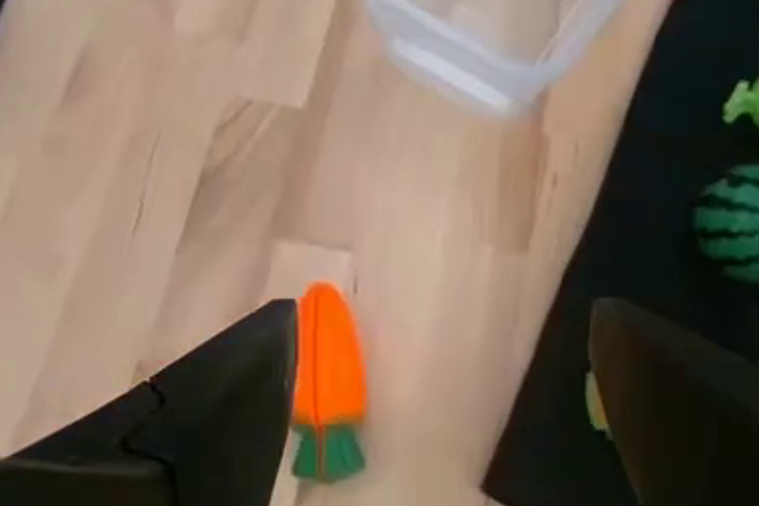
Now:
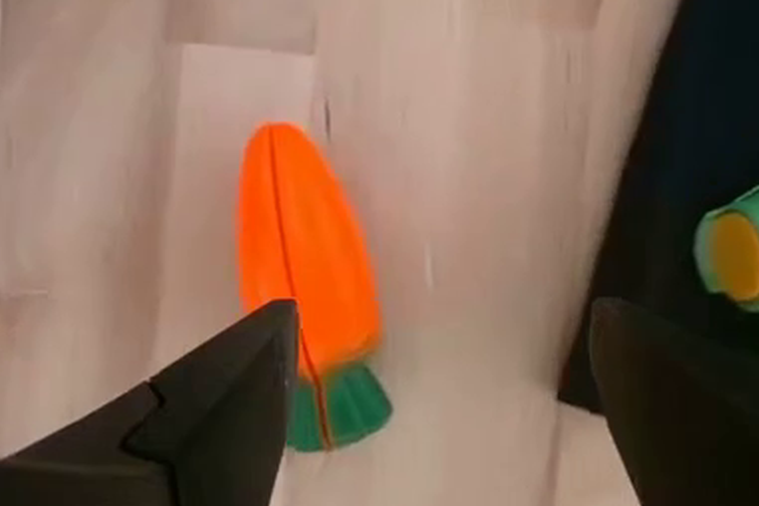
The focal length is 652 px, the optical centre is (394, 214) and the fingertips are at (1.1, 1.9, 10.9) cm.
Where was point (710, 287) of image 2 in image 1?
[593, 424]
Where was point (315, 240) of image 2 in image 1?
[333, 350]
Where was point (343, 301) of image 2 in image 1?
[343, 389]
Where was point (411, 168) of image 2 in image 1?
[401, 325]
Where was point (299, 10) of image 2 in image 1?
[349, 228]
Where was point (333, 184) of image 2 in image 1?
[352, 324]
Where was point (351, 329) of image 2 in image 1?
[346, 405]
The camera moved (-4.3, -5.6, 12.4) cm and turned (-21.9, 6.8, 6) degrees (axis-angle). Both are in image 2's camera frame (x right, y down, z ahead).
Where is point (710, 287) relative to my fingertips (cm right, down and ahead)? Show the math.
Same point in image 1: (593, 424)
Lens distortion: small
With the camera's turn undone = (593, 424) rotated by (21.9, -6.8, -6) degrees = (511, 150)
Shift in x = 511 - 710 = -199 px
Pixels from centre = 511 - 394 = 117 px
Depth = (focal length * move right - pixels from centre * move ahead) / shift = (652 * (-4.3) - 117 * 12.4) / (-199) = (-2803.6 - 1450.8) / (-199) = -4254.4 / (-199) = 21.4 cm
Right of the camera = (x - centre x) * depth / focal length = (710 - 394) * 21.4 / 652 = 10.4 cm
Down from the camera = (y - centre y) * depth / focal length = (287 - 214) * 21.4 / 652 = 2.4 cm
From the fingertips = (right, down, depth) - fingertips = (10.4, 2.4, 21.4) - (1.1, 1.9, 10.9) = (9.3, 0.5, 10.5) cm
Between the fingers? no
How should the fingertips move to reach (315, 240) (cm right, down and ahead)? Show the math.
Same point in image 1: (333, 350)
Lens distortion: small
With the camera's turn undone = (333, 350) rotated by (21.9, -6.8, -6) degrees = (255, 108)
Shift in y = 108 - 240 = -132 px
Pixels from centre = 108 - 214 = -106 px
Depth = (focal length * move down - pixels from centre * move ahead) / shift = (652 * (-5.6) - (-106) * 12.4) / (-132) = (-3651.2 - (-1314.4)) / (-132) = -2336.8 / (-132) = 17.7 cm
Right of the camera = (x - centre x) * depth / focal length = (315 - 394) * 17.7 / 652 = -2.1 cm
Down from the camera = (y - centre y) * depth / focal length = (240 - 214) * 17.7 / 652 = 0.7 cm
From the fingertips = (right, down, depth) - fingertips = (-2.1, 0.7, 17.7) - (1.1, 1.9, 10.9) = (-3.2, -1.2, 6.8) cm
Between the fingers? no
